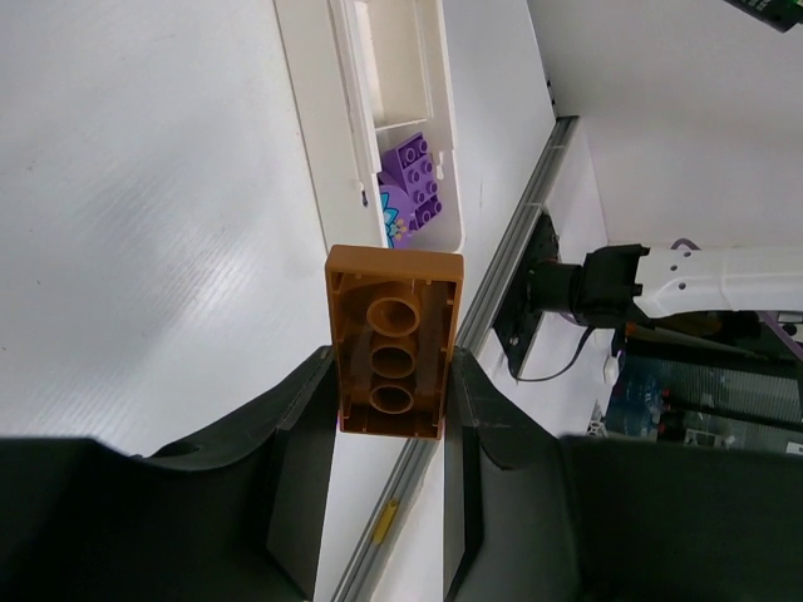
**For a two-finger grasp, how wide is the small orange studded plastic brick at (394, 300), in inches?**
around 1.2 in

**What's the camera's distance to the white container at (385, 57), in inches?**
around 14.1 in

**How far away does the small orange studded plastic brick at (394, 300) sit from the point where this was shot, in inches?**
around 4.6 in

